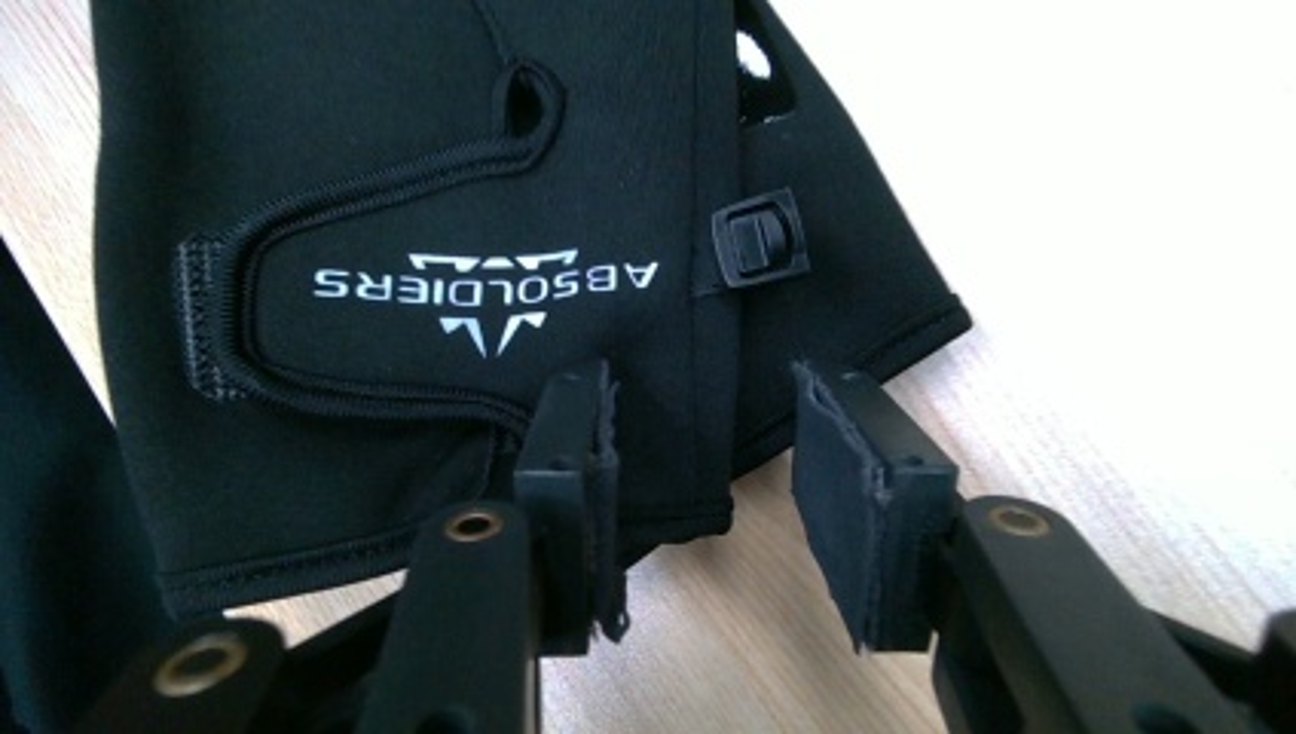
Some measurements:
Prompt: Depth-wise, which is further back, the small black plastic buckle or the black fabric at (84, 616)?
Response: black fabric

